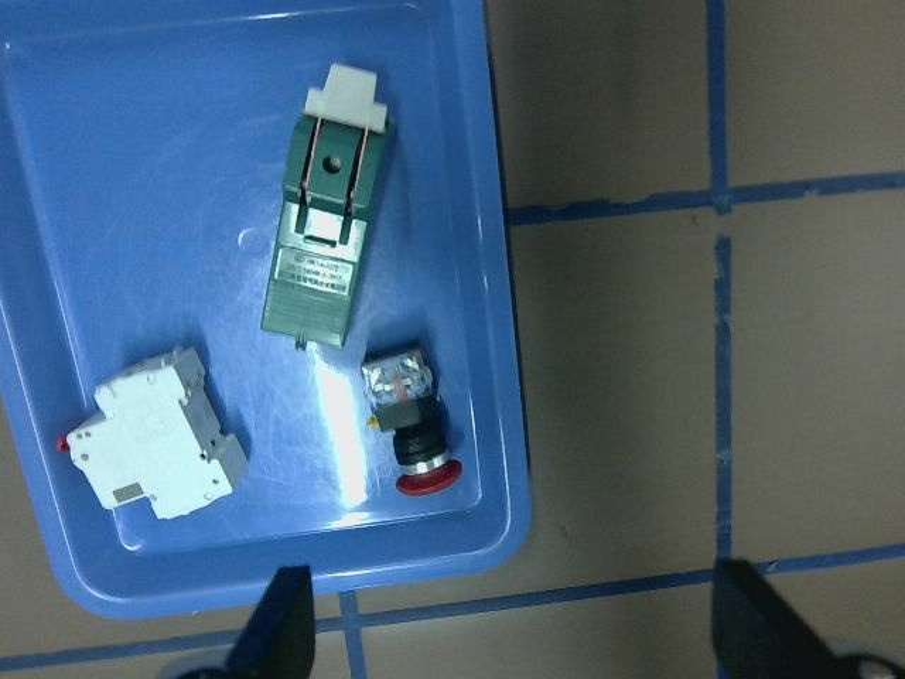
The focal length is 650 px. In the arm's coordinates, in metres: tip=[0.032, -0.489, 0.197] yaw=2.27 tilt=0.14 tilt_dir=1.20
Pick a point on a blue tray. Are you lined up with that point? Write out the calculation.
Blue tray: at (149, 113)
Spot straight below the gripper: (452, 359)
Error right in the image: about -0.148 m
Error up in the image: about 0.131 m
Image right, in the arm's axes = (cos(yaw), sin(yaw)) = (cos(2.27), sin(2.27)) = (-0.644, 0.765)
Image up, in the arm's axes = (-sin(yaw), cos(yaw)) = (-0.765, -0.644)
Move = error right * image right + error up * image up = -0.148 * (-0.644, 0.765) + 0.131 * (-0.765, -0.644) = (-0.005, -0.198) m
Target = tip + move = (0.032, -0.489) + (-0.005, -0.198) = (0.027, -0.687) m
Length of the move = sqrt((-0.005)^2 + (-0.198)^2) = 0.198 m
Lined up (within 0.02 m)? 0.198 >= 0.02, so no
